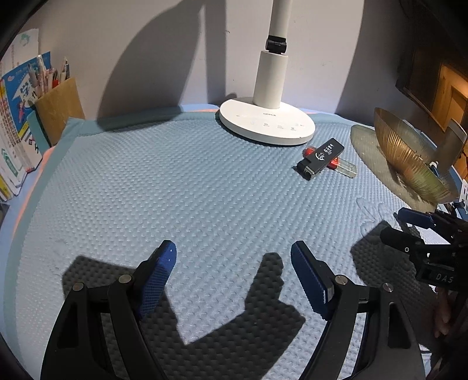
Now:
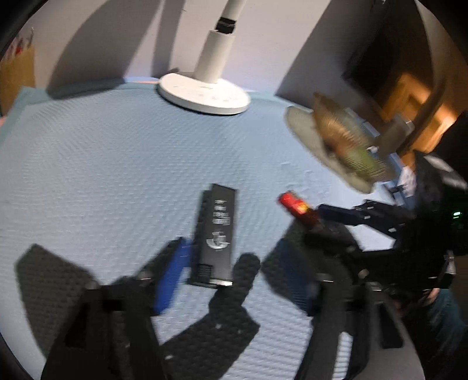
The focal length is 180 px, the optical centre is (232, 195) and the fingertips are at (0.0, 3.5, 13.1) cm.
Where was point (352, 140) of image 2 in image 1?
[415, 157]
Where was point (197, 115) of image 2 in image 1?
[266, 148]
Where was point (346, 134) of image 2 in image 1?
[408, 150]
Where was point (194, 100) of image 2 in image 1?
[260, 131]
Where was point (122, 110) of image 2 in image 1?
[183, 144]
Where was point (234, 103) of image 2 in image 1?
[301, 131]
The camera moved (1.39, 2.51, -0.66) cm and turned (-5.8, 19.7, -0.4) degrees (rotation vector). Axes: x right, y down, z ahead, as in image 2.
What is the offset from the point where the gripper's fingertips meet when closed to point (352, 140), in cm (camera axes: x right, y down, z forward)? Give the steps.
Match in image 1: (415, 157)
Lens distortion: too large to triangulate
Estimated depth ≈ 23.5 cm
Right of the camera ≈ 19.7 cm
Down from the camera ≈ -9.0 cm
From the fingertips = (right, down, depth) - fingertips = (19.7, -9.0, 23.5) - (0.0, 3.5, 13.1) = (19.7, -12.5, 10.4) cm
Between the fingers? no
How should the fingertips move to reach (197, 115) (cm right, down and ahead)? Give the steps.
Match in image 1: (266, 148)
Lens distortion: too large to triangulate
Estimated depth ≈ 22.6 cm
Right of the camera ≈ -4.7 cm
Down from the camera ≈ -11.0 cm
From the fingertips = (right, down, depth) - fingertips = (-4.7, -11.0, 22.6) - (0.0, 3.5, 13.1) = (-4.7, -14.5, 9.5) cm
Between the fingers? no
